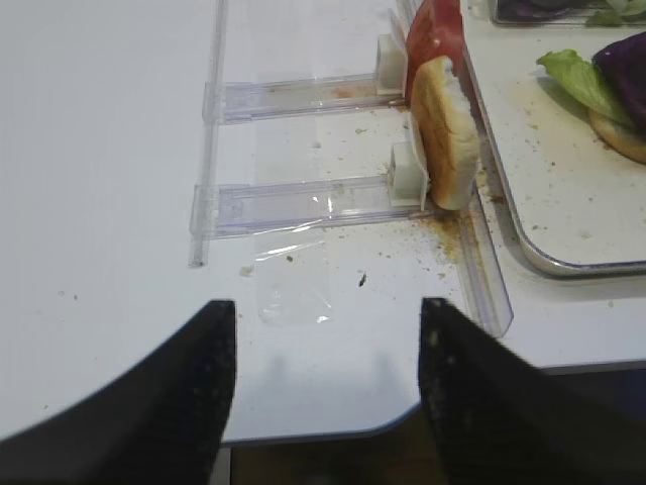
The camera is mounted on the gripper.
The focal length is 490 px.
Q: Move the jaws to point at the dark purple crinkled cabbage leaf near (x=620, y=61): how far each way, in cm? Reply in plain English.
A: 19.6 cm to the right and 4.7 cm up in the tool frame.
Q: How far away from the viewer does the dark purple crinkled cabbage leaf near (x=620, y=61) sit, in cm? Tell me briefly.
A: 32.8 cm from the camera.
